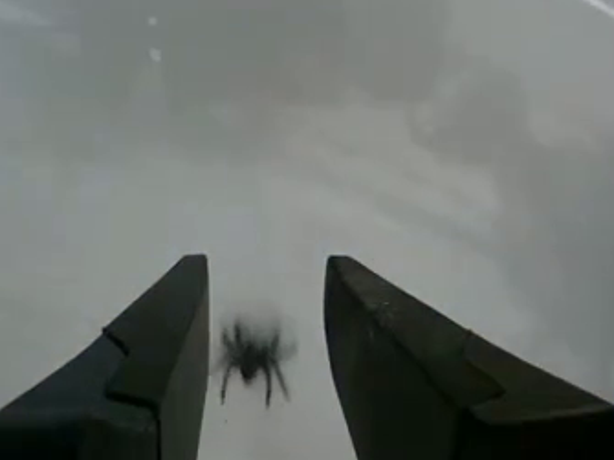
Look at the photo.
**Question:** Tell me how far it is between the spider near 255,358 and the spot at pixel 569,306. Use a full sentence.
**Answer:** The vector from the spider near 255,358 to the spot at pixel 569,306 has a length of 102 millimetres.

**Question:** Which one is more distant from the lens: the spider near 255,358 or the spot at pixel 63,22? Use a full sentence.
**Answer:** Measured from the camera, the farther of the spider near 255,358 and the spot at pixel 63,22 is the spider near 255,358.

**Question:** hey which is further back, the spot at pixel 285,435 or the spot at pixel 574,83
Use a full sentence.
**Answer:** From the camera's viewpoint, the farther of the spot at pixel 285,435 and the spot at pixel 574,83 is the spot at pixel 285,435.

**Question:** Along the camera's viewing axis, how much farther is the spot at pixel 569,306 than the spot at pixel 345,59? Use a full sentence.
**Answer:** Behind the spot at pixel 345,59, at a greater camera distance, sits the spot at pixel 569,306, by 44 millimetres.

